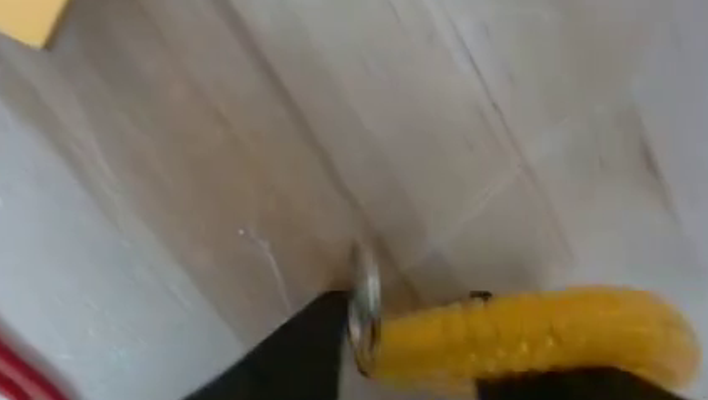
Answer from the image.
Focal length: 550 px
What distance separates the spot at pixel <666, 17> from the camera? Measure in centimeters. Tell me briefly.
The depth of the spot at pixel <666, 17> is 9.2 cm.

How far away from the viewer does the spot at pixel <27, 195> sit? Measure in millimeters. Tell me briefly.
The spot at pixel <27, 195> lies at roughly 92 mm from the camera.

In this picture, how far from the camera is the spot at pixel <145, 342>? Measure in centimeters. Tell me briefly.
In camera coordinates, the spot at pixel <145, 342> has a depth of 10.3 cm.

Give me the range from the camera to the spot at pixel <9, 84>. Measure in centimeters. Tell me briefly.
The estimated depth of the spot at pixel <9, 84> from the camera is 8.6 cm.

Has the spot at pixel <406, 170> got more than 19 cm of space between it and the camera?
nope

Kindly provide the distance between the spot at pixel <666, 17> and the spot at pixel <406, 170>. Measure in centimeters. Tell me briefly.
distance from the spot at pixel <666, 17> to the spot at pixel <406, 170> is roughly 5.0 cm

